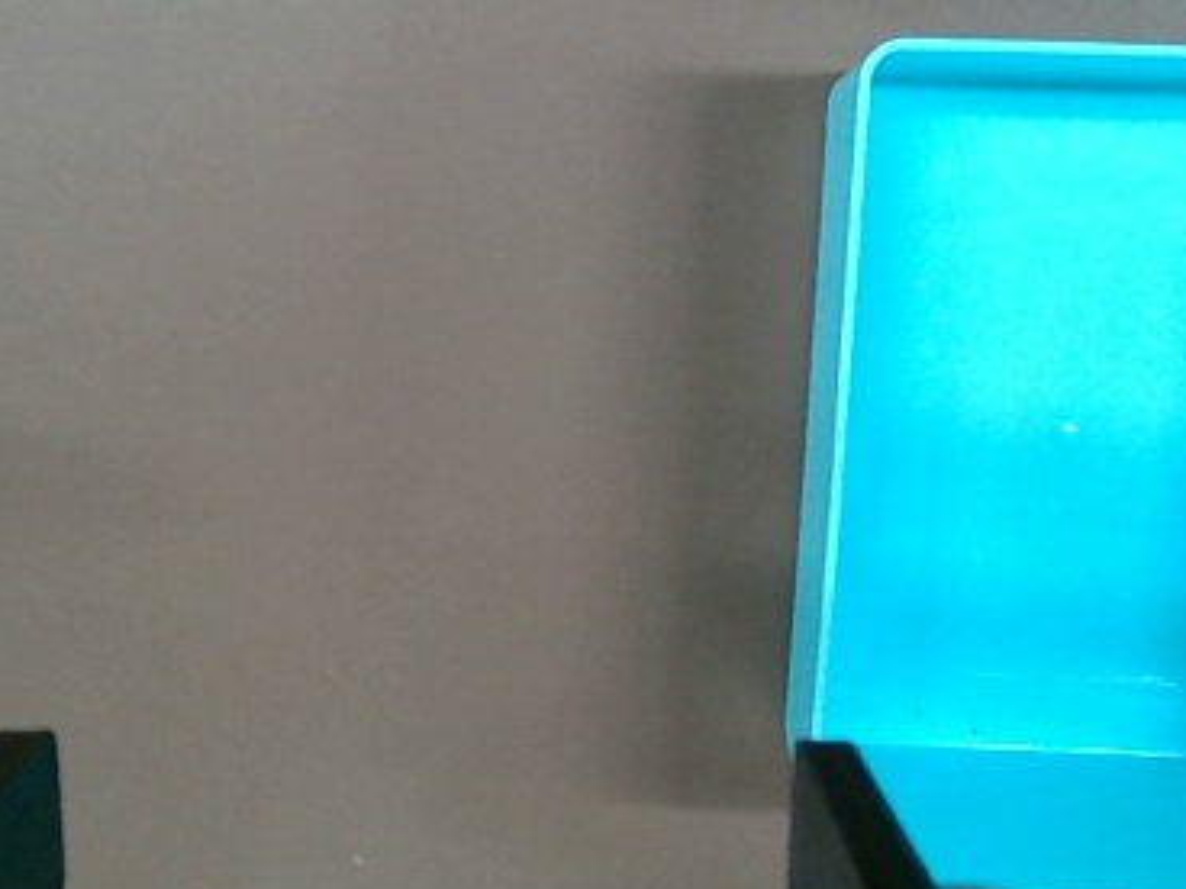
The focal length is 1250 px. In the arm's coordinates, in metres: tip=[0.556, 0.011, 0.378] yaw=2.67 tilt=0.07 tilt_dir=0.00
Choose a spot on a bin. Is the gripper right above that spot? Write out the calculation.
Bin: at (826, 507)
Spot straight below the gripper: (539, 323)
Error right in the picture ≈ 0.109 m
Error up in the picture ≈ -0.057 m
Picture right, in the arm's axes = (cos(yaw), sin(yaw)) = (cos(2.67), sin(2.67)) = (-0.891, 0.454)
Picture up, in the arm's axes = (-sin(yaw), cos(yaw)) = (-0.454, -0.891)
Move = error right × picture right + error up × picture up = 0.109 × (-0.891, 0.454) + (-0.057) × (-0.454, -0.891) = (-0.071, 0.100) m
New position = tip + move = (0.556, 0.011) + (-0.071, 0.100) = (0.485, 0.111) m
Distance to move = √((-0.071)² + 0.100²) = 0.123 m
Lined up (within 0.02 m)? 0.123 ≥ 0.02, so no
